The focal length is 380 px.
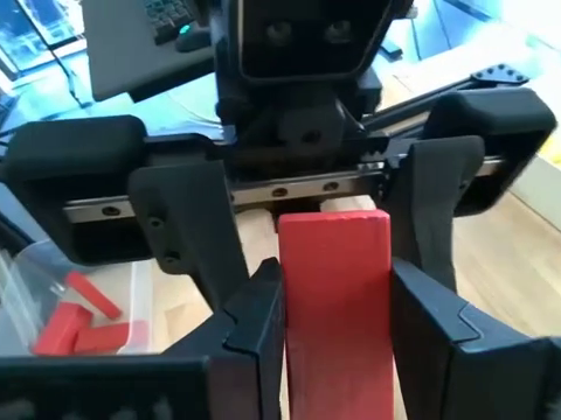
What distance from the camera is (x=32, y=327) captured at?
17.30 inches

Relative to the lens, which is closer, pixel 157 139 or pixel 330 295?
pixel 330 295

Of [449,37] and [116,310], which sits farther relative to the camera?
[449,37]

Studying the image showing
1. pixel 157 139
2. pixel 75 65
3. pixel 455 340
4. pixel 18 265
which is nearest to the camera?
pixel 455 340

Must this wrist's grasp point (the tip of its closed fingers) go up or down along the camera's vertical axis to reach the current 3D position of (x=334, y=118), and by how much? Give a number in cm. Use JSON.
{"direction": "up", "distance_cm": 5.1}

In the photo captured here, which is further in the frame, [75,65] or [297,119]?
[75,65]

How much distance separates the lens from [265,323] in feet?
0.23

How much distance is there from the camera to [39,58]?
124.71 inches

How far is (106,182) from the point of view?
0.13m

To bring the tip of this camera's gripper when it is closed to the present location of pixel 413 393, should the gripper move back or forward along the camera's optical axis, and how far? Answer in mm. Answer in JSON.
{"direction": "back", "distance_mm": 35}

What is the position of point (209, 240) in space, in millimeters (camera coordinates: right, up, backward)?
(-21, -9, -113)

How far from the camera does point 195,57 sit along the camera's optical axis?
2.467ft

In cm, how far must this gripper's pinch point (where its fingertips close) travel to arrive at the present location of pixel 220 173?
4.5

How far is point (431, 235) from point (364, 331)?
4.3 cm

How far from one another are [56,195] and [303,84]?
0.299 ft

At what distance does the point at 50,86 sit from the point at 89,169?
11.289 ft

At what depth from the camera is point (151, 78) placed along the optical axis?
0.75m

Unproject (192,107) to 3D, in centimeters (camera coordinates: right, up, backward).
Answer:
(-17.2, 20.1, -75.0)

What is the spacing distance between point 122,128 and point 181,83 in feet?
2.37

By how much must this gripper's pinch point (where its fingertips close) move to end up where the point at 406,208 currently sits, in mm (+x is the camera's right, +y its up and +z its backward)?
(27, 19, -18)

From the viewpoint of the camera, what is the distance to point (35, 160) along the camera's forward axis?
111mm

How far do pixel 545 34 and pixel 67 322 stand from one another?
9.405 feet

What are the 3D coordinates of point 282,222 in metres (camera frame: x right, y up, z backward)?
(0.001, -0.003, -0.097)

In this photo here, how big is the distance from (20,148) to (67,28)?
11.987ft

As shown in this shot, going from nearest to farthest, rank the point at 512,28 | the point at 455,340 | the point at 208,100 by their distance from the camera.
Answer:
the point at 455,340 → the point at 208,100 → the point at 512,28

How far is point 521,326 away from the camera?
14.11 inches

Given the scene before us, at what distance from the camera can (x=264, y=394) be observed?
66 mm
